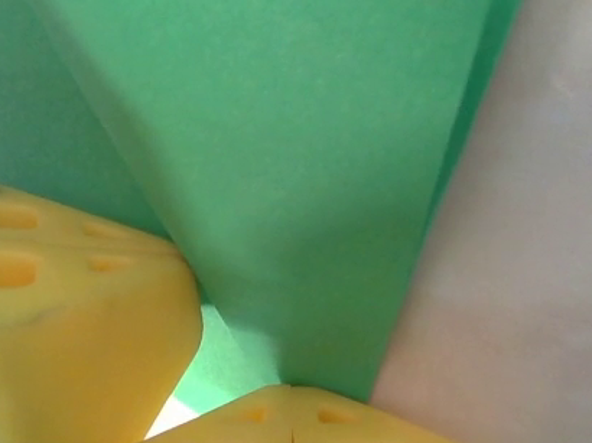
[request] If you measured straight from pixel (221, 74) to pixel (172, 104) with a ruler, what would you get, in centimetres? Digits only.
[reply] 1.0
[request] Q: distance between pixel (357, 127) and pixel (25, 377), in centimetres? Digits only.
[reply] 4.7
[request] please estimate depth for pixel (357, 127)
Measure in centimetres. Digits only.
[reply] 6.8
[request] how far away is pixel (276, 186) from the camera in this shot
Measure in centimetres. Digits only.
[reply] 7.6
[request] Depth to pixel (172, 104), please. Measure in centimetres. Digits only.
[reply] 7.9
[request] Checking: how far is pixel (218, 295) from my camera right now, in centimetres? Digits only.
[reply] 8.8
